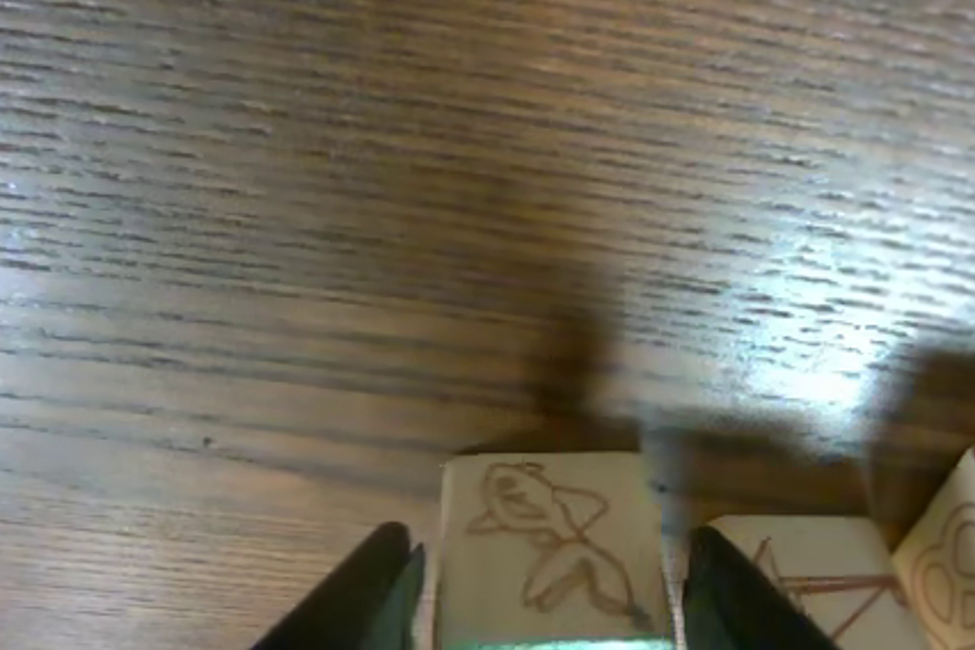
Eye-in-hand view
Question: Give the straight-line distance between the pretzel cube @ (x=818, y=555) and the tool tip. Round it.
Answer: Close to 5 cm.

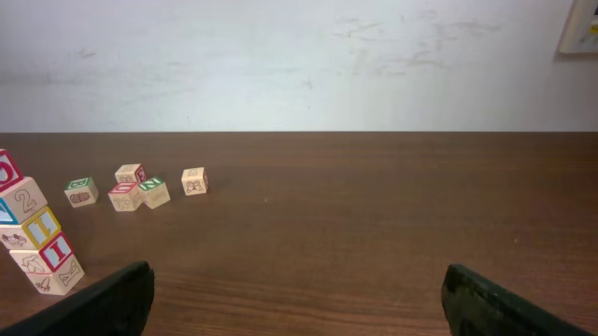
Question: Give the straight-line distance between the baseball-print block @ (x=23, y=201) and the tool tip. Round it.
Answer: Close to 29 cm.

